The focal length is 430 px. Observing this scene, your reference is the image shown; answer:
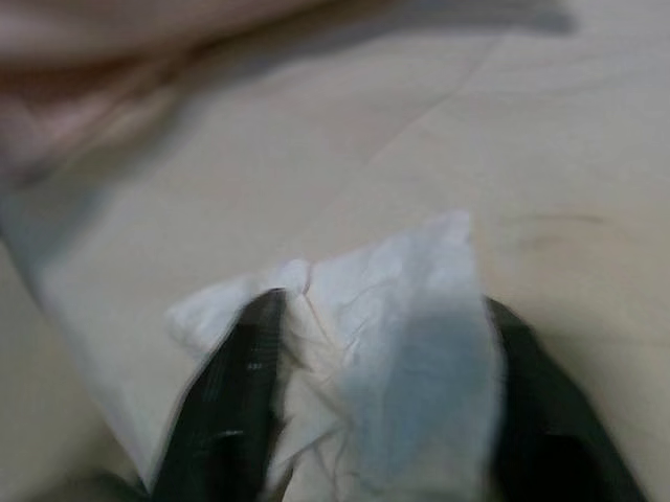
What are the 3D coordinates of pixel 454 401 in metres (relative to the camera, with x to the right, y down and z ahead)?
(0.021, 0.027, 0.073)

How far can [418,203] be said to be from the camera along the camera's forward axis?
132mm

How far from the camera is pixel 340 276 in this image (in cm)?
11.2

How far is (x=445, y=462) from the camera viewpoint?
69mm

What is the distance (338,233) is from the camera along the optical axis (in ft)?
0.44

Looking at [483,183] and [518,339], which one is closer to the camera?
[518,339]

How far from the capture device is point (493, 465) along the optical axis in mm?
67

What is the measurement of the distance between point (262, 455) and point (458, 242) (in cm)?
6.1

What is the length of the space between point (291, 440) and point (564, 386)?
51 mm

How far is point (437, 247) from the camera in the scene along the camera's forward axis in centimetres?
10.0

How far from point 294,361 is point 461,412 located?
4.1cm

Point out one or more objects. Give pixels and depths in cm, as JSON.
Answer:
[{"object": "tissue", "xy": [387, 335], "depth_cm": 9.0}]

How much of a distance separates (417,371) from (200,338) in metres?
0.07

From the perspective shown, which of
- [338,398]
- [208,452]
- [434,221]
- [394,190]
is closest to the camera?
[208,452]

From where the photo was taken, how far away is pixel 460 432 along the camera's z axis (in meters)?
0.07

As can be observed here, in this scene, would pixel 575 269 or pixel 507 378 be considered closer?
pixel 507 378

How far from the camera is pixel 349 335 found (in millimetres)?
98

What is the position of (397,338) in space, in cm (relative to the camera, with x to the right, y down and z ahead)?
(1.3, 1.9, 8.8)
